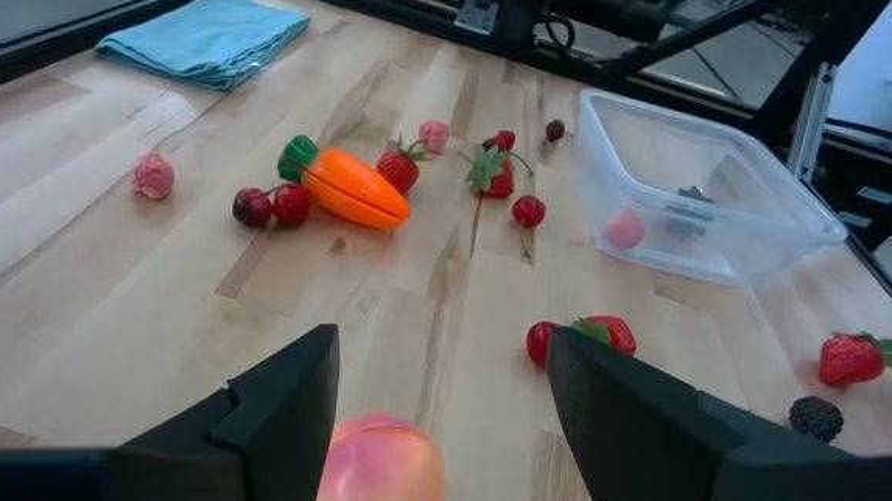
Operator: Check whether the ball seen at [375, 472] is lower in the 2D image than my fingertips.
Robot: Yes.
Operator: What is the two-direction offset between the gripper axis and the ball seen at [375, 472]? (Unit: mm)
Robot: It's 19mm to the left and 83mm down.
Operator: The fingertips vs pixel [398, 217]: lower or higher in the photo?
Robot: The fingertips are lower in the photo.
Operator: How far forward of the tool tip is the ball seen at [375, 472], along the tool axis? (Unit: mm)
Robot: Something like 52mm.
